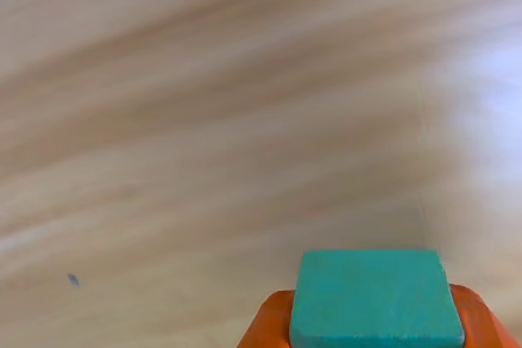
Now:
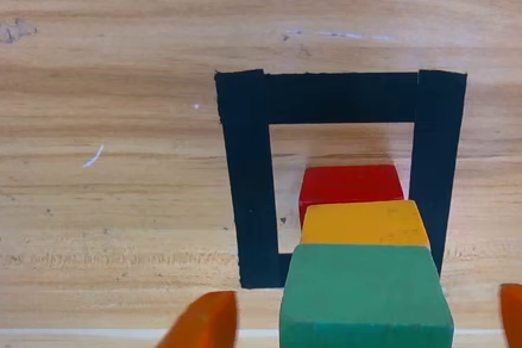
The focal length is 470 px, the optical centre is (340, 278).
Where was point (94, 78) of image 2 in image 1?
hidden
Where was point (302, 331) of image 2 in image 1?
moved
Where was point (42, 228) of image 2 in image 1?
out of view
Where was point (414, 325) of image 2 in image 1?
moved
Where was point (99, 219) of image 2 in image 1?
out of view
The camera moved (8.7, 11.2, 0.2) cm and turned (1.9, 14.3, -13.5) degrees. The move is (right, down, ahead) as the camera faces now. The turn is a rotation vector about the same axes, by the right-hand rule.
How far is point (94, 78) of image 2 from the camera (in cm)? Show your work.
In image 1: hidden, so can't triangulate
Depth by eye ≈ 19.0 cm
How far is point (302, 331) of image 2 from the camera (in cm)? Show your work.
In image 1: it moved, so can't triangulate
Depth by eye ≈ 10.9 cm
